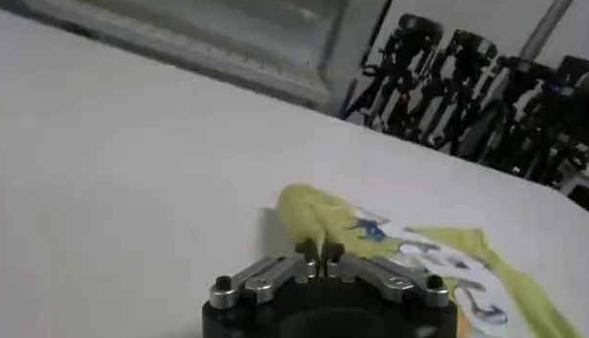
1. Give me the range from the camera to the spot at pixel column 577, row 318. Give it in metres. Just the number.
0.314
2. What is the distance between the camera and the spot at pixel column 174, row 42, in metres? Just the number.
0.946
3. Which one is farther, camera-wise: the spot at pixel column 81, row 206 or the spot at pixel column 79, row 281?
spot at pixel column 81, row 206
